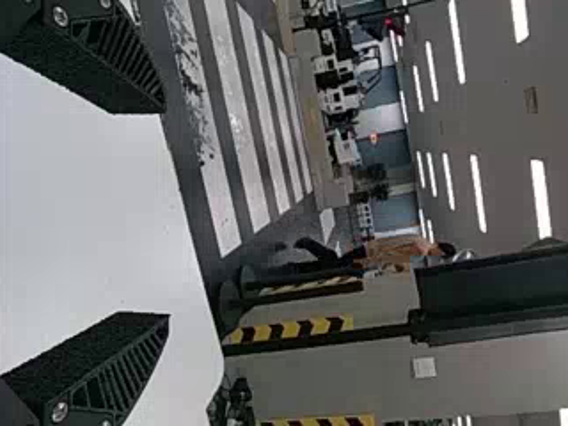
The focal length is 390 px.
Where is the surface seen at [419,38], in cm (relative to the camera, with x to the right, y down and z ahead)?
(314.9, -405.9, 868.9)

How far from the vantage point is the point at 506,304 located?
4.719ft

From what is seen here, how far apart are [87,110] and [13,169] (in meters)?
0.14

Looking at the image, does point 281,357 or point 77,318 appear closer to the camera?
point 77,318

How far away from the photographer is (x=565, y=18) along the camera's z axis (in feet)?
9.11

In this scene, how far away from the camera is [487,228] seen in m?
5.83

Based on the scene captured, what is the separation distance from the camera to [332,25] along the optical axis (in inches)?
332.18

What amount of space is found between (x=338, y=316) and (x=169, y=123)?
4.960ft

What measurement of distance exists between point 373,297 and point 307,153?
13.827 feet

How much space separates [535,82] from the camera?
344.3cm

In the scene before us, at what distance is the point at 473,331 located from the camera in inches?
59.61

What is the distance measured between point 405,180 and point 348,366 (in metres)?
12.76

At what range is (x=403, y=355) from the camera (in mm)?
2276

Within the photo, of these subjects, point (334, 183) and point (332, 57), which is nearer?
point (334, 183)

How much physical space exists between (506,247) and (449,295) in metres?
4.24

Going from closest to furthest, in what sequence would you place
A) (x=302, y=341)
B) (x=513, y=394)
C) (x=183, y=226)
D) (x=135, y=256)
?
(x=135, y=256) < (x=183, y=226) < (x=302, y=341) < (x=513, y=394)

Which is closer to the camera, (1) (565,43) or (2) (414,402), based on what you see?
(2) (414,402)

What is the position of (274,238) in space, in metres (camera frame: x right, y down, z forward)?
(-0.091, 0.255, 3.849)

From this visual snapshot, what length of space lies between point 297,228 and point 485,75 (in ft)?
10.17

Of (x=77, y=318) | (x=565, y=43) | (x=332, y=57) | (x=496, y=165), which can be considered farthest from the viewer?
(x=332, y=57)

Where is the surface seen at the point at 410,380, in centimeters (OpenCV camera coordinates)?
(76.6, 101.2, 227.2)

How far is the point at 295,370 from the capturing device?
8.012 ft

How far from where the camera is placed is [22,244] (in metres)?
0.37
